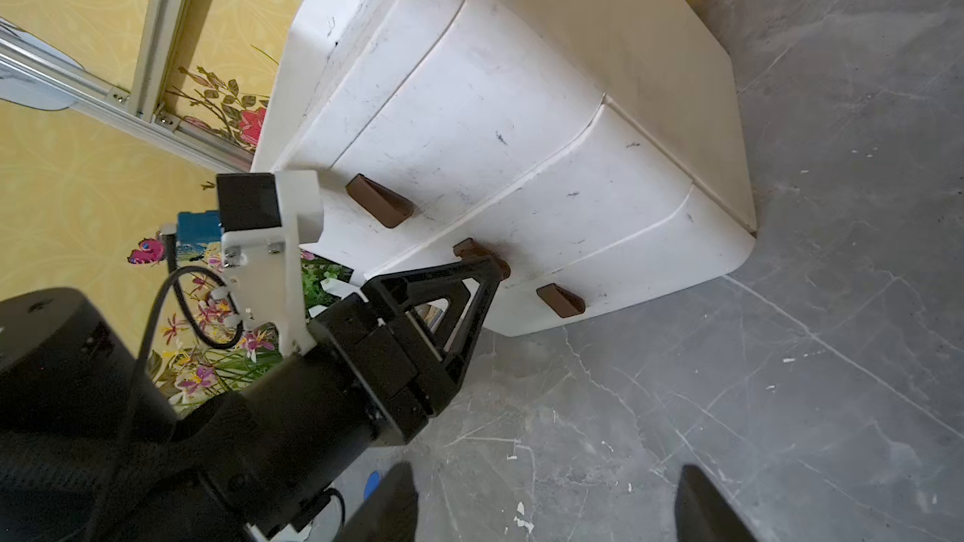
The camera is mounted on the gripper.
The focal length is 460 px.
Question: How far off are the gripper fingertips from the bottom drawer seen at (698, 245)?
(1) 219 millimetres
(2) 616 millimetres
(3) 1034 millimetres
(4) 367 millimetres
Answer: (1) 219 millimetres

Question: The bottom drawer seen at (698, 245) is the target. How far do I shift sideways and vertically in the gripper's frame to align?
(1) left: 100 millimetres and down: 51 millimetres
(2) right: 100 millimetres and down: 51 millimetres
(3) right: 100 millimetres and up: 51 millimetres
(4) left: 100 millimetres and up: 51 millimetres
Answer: (2) right: 100 millimetres and down: 51 millimetres

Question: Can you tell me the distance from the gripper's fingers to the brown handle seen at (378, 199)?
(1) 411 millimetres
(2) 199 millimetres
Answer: (2) 199 millimetres

